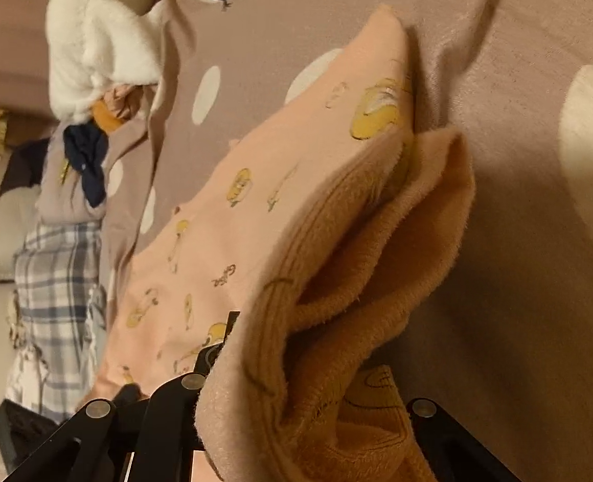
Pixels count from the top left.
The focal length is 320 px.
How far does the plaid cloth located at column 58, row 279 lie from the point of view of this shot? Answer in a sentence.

In this image, the depth of the plaid cloth located at column 58, row 279 is roughly 63.1 centimetres.

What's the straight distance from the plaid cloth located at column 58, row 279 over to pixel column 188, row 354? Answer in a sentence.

The segment joining the plaid cloth located at column 58, row 279 and pixel column 188, row 354 has a length of 71.0 centimetres.

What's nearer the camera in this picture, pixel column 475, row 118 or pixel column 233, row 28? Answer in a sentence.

Comparing pixel column 475, row 118 and pixel column 233, row 28, the smaller distance from the camera belongs to pixel column 475, row 118.

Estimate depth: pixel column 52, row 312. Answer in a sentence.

Pixel column 52, row 312 lies at roughly 59.6 centimetres from the camera.

